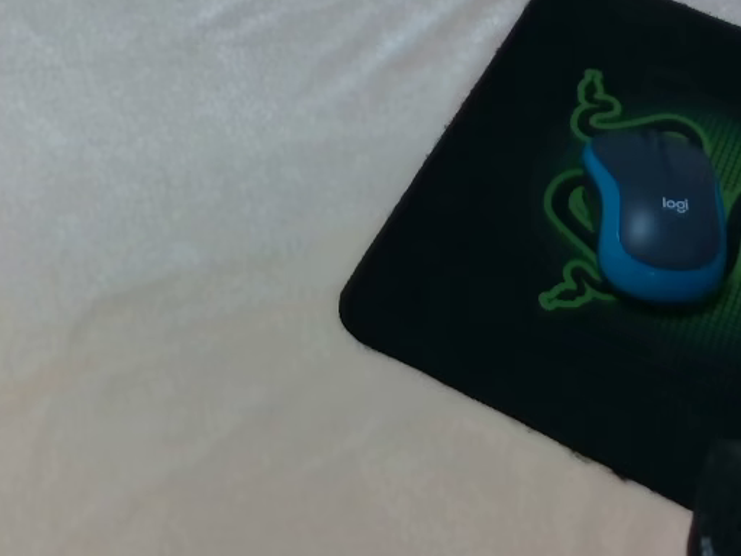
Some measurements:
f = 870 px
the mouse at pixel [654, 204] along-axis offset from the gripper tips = 25.8 cm
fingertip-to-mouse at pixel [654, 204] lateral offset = 15.2 cm to the right
